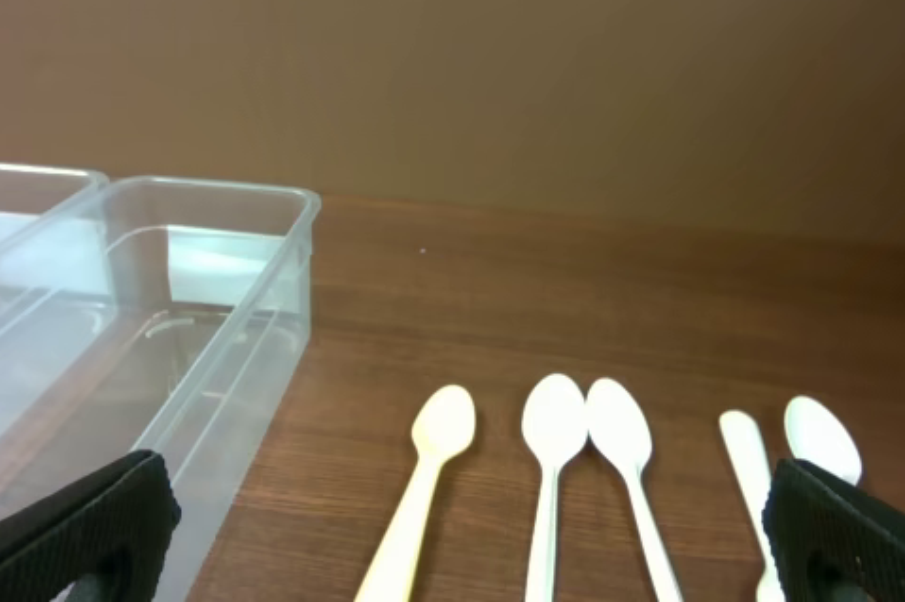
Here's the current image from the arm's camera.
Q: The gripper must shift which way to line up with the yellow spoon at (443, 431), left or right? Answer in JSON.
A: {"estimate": "left"}
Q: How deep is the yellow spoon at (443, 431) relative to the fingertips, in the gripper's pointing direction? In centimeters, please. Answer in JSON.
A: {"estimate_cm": 19.5}
